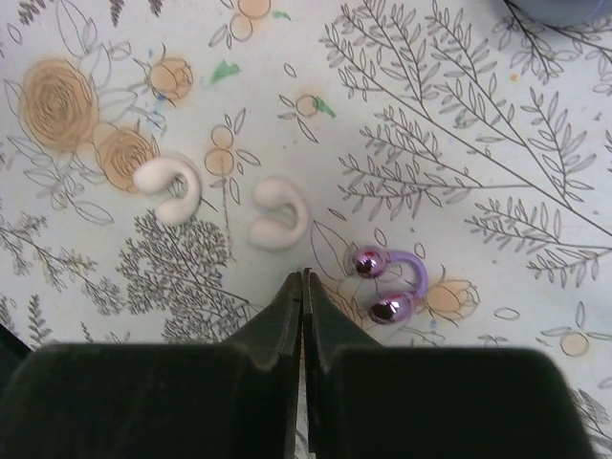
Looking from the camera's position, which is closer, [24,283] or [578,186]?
[578,186]

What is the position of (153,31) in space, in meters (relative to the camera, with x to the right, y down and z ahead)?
(-0.061, -0.081, 0.149)

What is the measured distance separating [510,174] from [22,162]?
208 mm

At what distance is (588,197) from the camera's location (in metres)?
0.13

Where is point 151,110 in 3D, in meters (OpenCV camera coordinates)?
(-0.064, -0.051, 0.155)

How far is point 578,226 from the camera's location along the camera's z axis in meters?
0.13

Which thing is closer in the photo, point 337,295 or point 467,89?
point 467,89

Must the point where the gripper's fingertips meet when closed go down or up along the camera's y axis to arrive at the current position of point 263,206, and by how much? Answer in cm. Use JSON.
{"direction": "up", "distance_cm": 3.0}

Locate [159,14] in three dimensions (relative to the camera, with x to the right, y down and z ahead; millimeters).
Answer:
(-58, -87, 148)

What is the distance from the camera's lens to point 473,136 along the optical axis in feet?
0.43

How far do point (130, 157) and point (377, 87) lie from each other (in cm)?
10.6

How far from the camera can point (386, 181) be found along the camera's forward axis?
14.0cm

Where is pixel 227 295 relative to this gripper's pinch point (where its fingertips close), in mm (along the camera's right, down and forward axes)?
(-33, 8, 12)

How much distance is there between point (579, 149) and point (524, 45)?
0.04 meters

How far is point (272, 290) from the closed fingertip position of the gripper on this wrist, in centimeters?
1.6

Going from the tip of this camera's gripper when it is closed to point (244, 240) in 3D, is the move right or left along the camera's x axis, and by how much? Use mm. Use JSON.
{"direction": "left", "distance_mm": 24}

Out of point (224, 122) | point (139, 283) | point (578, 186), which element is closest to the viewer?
point (578, 186)

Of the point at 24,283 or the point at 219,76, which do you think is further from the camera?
the point at 24,283

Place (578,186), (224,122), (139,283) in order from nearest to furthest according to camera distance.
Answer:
(578,186) < (224,122) < (139,283)

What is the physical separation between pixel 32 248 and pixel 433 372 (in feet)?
0.67

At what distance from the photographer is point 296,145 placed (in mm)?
145

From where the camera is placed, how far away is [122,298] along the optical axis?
17.3 cm

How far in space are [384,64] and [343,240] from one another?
66 mm

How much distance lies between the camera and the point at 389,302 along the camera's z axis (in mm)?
133

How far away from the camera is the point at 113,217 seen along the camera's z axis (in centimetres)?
16.7

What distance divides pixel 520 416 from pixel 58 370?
3.9cm

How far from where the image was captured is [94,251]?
0.565 ft
